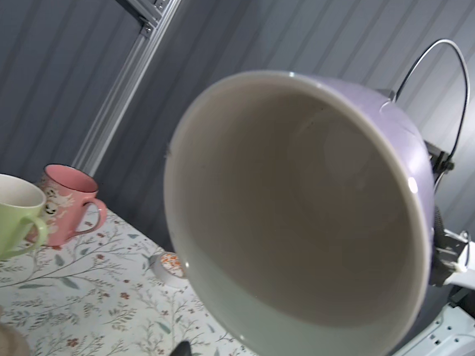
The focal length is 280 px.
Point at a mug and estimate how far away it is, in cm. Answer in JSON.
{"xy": [9, 219], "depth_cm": 38.9}
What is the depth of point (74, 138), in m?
0.700
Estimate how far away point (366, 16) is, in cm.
66.2
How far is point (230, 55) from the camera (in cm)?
70.2
